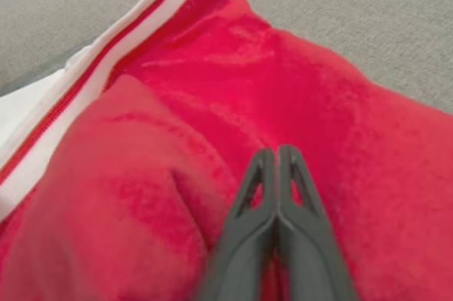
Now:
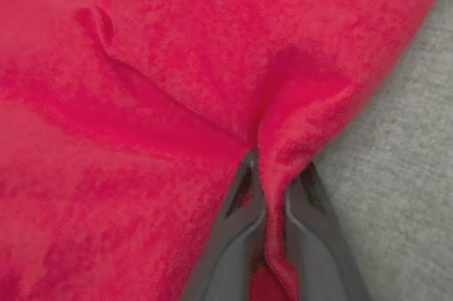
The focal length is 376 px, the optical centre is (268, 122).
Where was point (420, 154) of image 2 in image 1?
out of view
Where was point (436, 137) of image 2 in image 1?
out of view
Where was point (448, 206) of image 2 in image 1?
out of view
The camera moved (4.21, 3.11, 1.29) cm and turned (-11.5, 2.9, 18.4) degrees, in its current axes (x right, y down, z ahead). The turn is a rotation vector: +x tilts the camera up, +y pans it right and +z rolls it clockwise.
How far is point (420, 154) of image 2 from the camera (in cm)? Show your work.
In image 1: out of view, so can't triangulate
Depth ≈ 8.5 cm
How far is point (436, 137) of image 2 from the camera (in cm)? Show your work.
In image 1: out of view, so can't triangulate
Depth ≈ 8.5 cm
